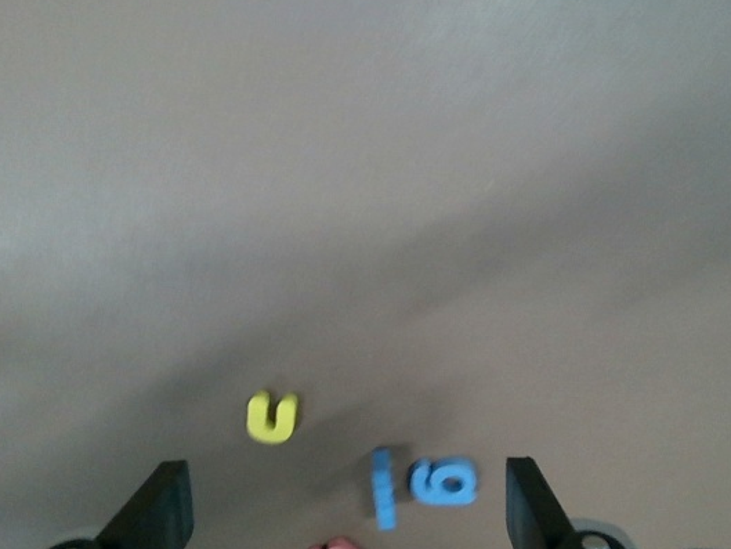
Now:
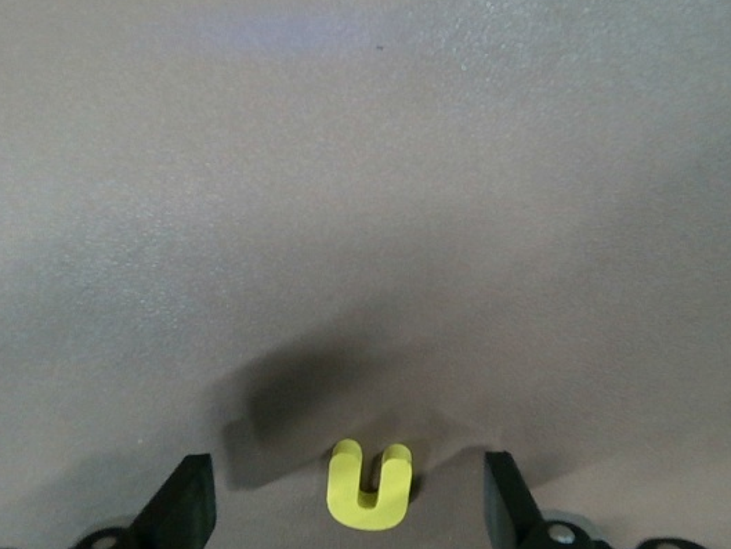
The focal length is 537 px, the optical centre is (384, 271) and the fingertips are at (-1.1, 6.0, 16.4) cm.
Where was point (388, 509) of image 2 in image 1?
[283, 429]
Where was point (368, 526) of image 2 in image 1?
[271, 440]
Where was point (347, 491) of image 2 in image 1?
[259, 421]
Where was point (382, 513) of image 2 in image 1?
[279, 431]
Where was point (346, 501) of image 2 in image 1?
[258, 427]
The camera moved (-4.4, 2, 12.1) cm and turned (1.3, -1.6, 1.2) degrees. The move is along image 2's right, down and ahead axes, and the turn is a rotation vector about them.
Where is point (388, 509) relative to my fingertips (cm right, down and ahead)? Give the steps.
Match in image 1: (283, 429)
Lens distortion: small
With the camera's turn undone = (283, 429) rotated by (-1.3, 1.6, -1.2) degrees = (301, 443)
Disparity in x = 301 − 388 = -87 px
Pixels from centre = 301 − 384 = -83 px
Depth = (focal length × move right − pixels from centre × move ahead) / disparity = (537 × (-4.4) − (-83) × 12.1) / (-87) = (-2362.8 − (-1004.3)) / (-87) = -1358.5 / (-87) = 15.6 cm
Right of the camera = (x − centre x) × depth / focal length = (388 − 384) × 15.6 / 537 = 0.1 cm
Down from the camera = (y − centre y) × depth / focal length = (509 − 271) × 15.6 / 537 = 6.9 cm
Offset = (right, down, depth) − fingertips = (0.1, 6.9, 15.6) − (-1.1, 6.0, 16.4) = (1.2, 0.9, -0.8) cm
Between the fingers? yes
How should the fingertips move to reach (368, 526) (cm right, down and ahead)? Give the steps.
Match in image 1: (271, 440)
Lens distortion: small
With the camera's turn undone = (271, 440) rotated by (-1.3, 1.6, -1.2) degrees = (289, 455)
Disparity in x = 289 − 368 = -79 px
Pixels from centre = 289 − 384 = -95 px
Depth = (focal length × move right − pixels from centre × move ahead) / disparity = (537 × (-4.4) − (-95) × 12.1) / (-79) = (-2362.8 − (-1149.5)) / (-79) = -1213.3 / (-79) = 15.4 cm
Right of the camera = (x − centre x) × depth / focal length = (368 − 384) × 15.4 / 537 = -0.5 cm
Down from the camera = (y − centre y) × depth / focal length = (526 − 271) × 15.4 / 537 = 7.3 cm
Offset = (right, down, depth) − fingertips = (-0.5, 7.3, 15.4) − (-1.1, 6.0, 16.4) = (0.6, 1.3, -1.0) cm
Between the fingers? maybe
